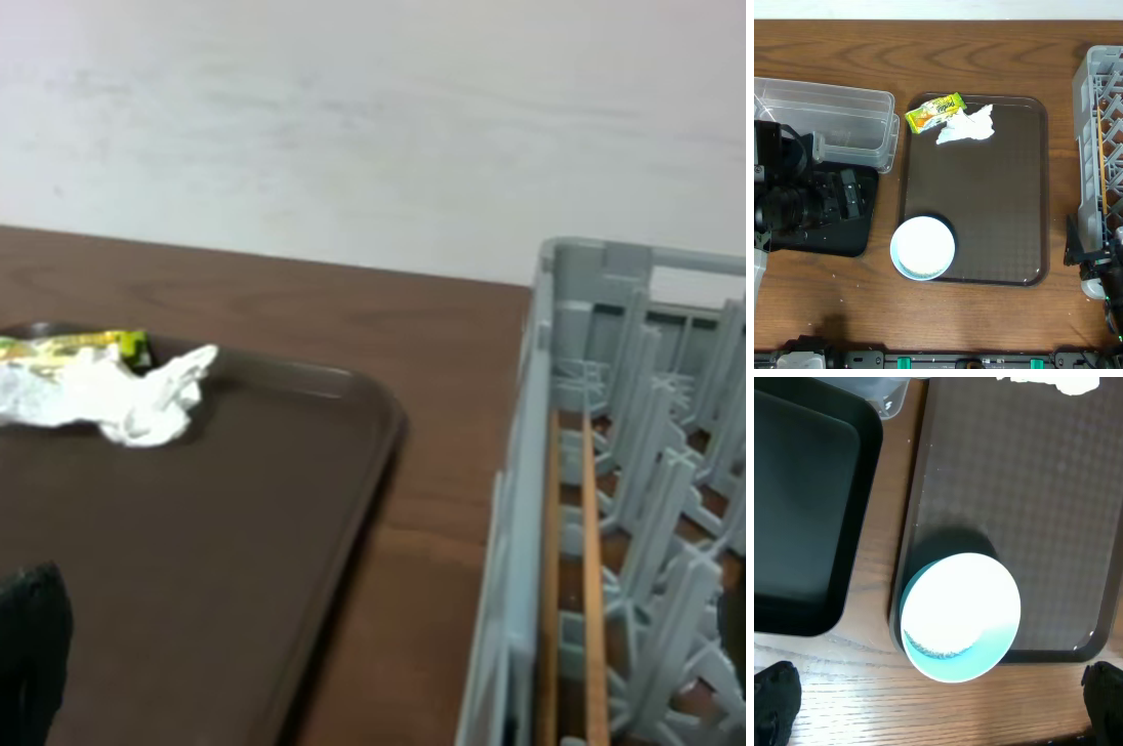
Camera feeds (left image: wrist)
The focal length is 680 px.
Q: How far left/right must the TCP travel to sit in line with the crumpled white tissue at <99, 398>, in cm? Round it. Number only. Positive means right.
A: -17
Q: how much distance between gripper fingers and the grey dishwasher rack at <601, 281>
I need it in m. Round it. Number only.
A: 0.38
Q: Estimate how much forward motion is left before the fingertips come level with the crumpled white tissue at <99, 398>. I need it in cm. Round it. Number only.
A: 27
